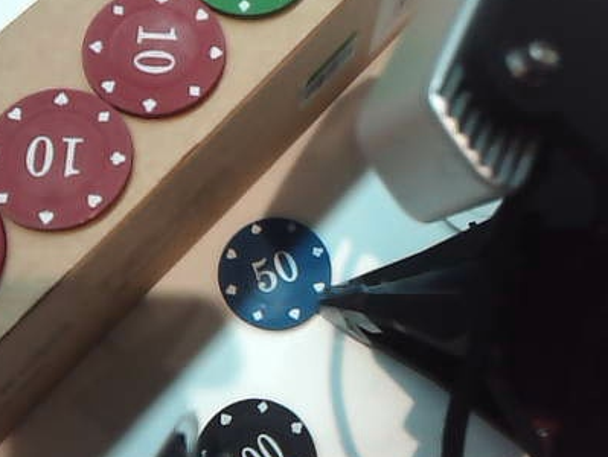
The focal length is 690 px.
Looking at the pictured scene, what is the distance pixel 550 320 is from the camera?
15.9cm

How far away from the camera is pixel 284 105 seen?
8.28 inches

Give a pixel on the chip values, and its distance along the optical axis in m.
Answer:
[157,51], 0.180 m

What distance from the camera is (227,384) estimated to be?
0.745ft

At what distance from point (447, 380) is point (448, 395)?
0.022m

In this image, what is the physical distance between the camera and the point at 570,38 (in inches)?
4.51

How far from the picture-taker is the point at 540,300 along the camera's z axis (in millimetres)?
159

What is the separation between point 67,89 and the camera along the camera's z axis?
176 mm

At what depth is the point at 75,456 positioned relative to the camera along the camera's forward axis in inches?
8.62

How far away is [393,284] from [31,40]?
0.124 m

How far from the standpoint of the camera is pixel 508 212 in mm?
185

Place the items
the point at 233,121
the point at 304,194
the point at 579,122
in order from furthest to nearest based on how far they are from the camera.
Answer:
1. the point at 304,194
2. the point at 233,121
3. the point at 579,122

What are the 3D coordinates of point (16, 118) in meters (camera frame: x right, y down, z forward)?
(-0.074, -0.029, 0.174)

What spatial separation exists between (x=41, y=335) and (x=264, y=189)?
0.094m

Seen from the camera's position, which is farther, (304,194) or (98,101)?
(304,194)

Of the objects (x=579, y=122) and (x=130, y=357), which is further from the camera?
(x=130, y=357)

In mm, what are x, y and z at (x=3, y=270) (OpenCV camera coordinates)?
(-73, 10, 166)

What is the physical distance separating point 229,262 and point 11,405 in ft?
0.262
